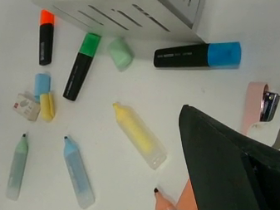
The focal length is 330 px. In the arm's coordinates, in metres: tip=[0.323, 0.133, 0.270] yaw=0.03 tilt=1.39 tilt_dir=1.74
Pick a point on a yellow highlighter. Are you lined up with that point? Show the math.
Yellow highlighter: at (138, 136)
Spot straight below the gripper: (248, 178)
Error right in the picture ≈ -0.113 m
Error up in the picture ≈ 0.059 m
Picture right, in the arm's axes = (cos(yaw), sin(yaw)) = (cos(0.03), sin(0.03)) = (1.000, 0.030)
Picture up, in the arm's axes = (-sin(yaw), cos(yaw)) = (-0.030, 1.000)
Move = error right * picture right + error up * picture up = -0.113 * (1.000, 0.030) + 0.059 * (-0.030, 1.000) = (-0.115, 0.056) m
Target = tip + move = (0.323, 0.133) + (-0.115, 0.056) = (0.208, 0.189) m
Distance to move = sqrt((-0.115)^2 + 0.056^2) = 0.128 m
Lined up (within 0.02 m)? 0.128 >= 0.02, so no
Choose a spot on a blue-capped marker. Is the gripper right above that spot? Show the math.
Blue-capped marker: at (196, 55)
Spot straight below the gripper: (248, 178)
Error right in the picture ≈ -0.022 m
Error up in the picture ≈ 0.137 m
Picture right, in the arm's axes = (cos(yaw), sin(yaw)) = (cos(0.03), sin(0.03)) = (1.000, 0.030)
Picture up, in the arm's axes = (-sin(yaw), cos(yaw)) = (-0.030, 1.000)
Move = error right * picture right + error up * picture up = -0.022 * (1.000, 0.030) + 0.137 * (-0.030, 1.000) = (-0.026, 0.136) m
Target = tip + move = (0.323, 0.133) + (-0.026, 0.136) = (0.297, 0.269) m
Distance to move = sqrt((-0.026)^2 + 0.136^2) = 0.138 m
Lined up (within 0.02 m)? 0.138 >= 0.02, so no
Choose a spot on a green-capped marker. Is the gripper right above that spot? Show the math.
Green-capped marker: at (80, 66)
Spot straight below the gripper: (248, 178)
Error right in the picture ≈ -0.198 m
Error up in the picture ≈ 0.181 m
Picture right, in the arm's axes = (cos(yaw), sin(yaw)) = (cos(0.03), sin(0.03)) = (1.000, 0.030)
Picture up, in the arm's axes = (-sin(yaw), cos(yaw)) = (-0.030, 1.000)
Move = error right * picture right + error up * picture up = -0.198 * (1.000, 0.030) + 0.181 * (-0.030, 1.000) = (-0.203, 0.175) m
Target = tip + move = (0.323, 0.133) + (-0.203, 0.175) = (0.120, 0.308) m
Distance to move = sqrt((-0.203)^2 + 0.175^2) = 0.268 m
Lined up (within 0.02 m)? 0.268 >= 0.02, so no
